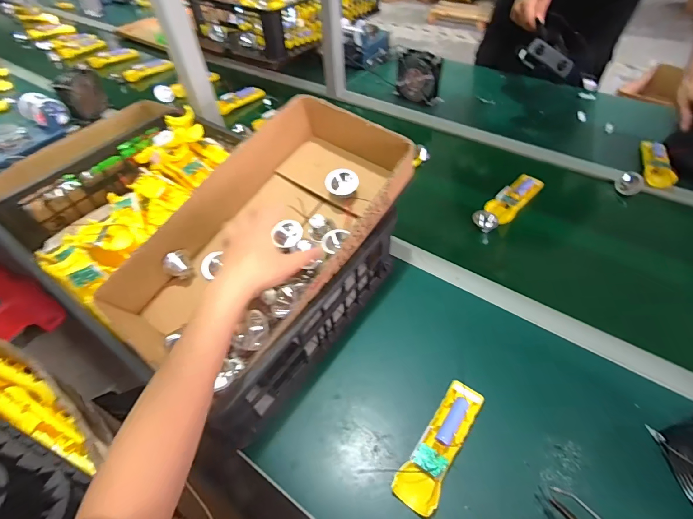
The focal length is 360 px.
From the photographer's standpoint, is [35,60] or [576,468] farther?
[35,60]

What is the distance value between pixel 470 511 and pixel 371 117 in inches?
43.65

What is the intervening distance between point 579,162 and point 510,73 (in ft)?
1.60

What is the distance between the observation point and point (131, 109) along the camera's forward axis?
3.027ft

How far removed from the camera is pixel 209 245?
1.762 feet

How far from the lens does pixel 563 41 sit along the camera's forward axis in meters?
0.96

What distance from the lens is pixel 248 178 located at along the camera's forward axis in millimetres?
549

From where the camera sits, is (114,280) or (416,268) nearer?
(114,280)

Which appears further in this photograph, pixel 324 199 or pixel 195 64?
pixel 195 64

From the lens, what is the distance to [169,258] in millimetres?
503

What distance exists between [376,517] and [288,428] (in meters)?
0.15

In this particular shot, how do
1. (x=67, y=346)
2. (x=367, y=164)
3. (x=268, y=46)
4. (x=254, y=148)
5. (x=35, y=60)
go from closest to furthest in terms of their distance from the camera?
1. (x=254, y=148)
2. (x=367, y=164)
3. (x=268, y=46)
4. (x=67, y=346)
5. (x=35, y=60)

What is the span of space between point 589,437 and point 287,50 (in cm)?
115.7

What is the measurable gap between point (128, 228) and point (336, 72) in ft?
2.38

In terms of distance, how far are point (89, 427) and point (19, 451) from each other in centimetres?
13.5

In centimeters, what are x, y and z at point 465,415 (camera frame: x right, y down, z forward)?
(15.4, 20.1, 46.2)

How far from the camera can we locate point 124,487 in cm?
26.3

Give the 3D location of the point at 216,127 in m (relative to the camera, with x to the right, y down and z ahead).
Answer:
(-0.274, -0.279, 0.759)

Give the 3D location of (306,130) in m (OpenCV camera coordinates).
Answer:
(-0.067, -0.218, 0.606)

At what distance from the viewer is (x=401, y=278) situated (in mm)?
630

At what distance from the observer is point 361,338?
559mm

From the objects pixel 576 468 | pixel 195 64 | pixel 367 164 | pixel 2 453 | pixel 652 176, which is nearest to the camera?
pixel 2 453

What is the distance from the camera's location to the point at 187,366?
31.6cm
